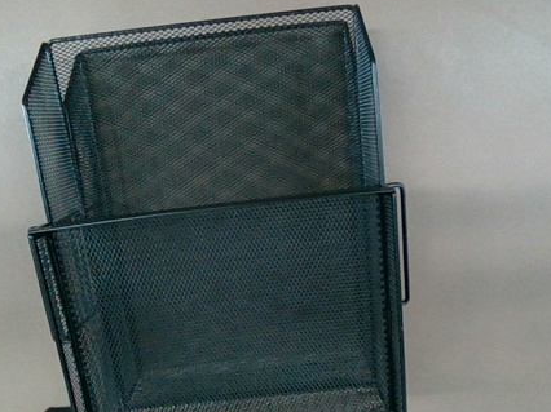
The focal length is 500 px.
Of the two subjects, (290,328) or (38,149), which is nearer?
(38,149)

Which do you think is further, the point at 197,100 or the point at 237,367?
the point at 237,367

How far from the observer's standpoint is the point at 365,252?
469 mm

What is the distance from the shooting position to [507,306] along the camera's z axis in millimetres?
509

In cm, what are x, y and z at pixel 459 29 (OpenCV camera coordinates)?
(16.6, -15.9, 46.7)

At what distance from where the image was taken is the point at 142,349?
49.9 centimetres

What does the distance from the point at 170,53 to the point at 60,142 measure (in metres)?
0.136

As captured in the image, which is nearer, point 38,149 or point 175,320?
point 38,149

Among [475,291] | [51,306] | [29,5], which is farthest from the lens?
[475,291]

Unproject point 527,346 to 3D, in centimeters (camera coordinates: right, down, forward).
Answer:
(26.1, 14.7, 51.6)

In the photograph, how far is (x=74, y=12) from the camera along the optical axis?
45.4 cm

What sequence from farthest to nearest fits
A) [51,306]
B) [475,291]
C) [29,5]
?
[475,291], [29,5], [51,306]

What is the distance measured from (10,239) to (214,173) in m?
0.212

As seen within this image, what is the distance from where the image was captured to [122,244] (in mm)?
483

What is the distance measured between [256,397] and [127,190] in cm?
23.1

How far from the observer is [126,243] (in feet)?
1.591

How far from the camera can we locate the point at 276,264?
49.2cm

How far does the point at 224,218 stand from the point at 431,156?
0.676 ft

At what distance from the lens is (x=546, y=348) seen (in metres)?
0.517

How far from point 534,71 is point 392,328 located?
28.4 cm

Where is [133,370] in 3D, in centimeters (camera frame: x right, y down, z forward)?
(-14.3, 16.5, 48.7)

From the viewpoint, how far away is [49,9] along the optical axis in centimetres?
45.3

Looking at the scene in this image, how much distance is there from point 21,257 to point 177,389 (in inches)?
8.04
